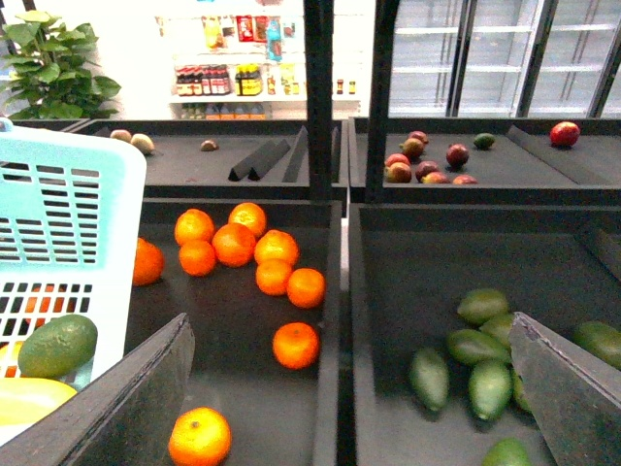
Of the surface at <515, 369> and the surface at <162, 280>, which lies nearer to the camera?
surface at <515, 369>
how far apart the surface at <151, 381> and the surface at <483, 304>
Measure in m. Leave out the unit.
0.698
Between the surface at <36, 173> and the surface at <292, 265>, how far is it in m? Leave out the unit.
0.492
how much further back is the surface at <292, 265> compared to the surface at <36, 173>
Measure in m. Leave out the unit.
0.414
